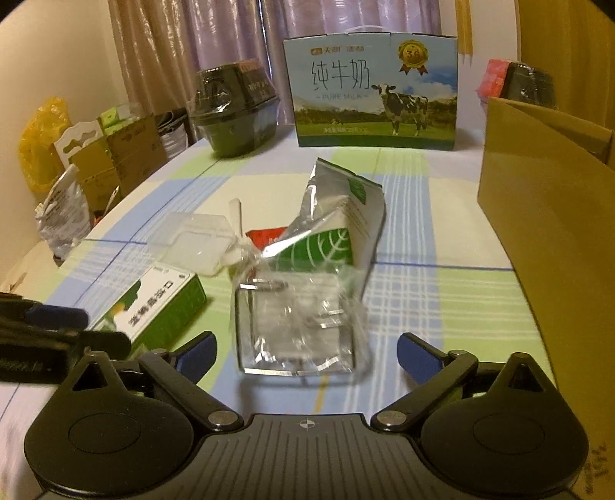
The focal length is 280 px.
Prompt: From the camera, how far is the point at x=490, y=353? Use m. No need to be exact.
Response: 0.16 metres

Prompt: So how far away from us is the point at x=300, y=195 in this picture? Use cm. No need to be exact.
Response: 35 centimetres

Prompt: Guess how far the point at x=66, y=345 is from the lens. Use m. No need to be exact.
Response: 0.10 metres

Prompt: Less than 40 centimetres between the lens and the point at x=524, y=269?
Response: yes

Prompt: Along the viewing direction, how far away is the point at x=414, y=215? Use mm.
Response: 289 millimetres

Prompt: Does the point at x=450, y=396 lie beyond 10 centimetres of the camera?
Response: no

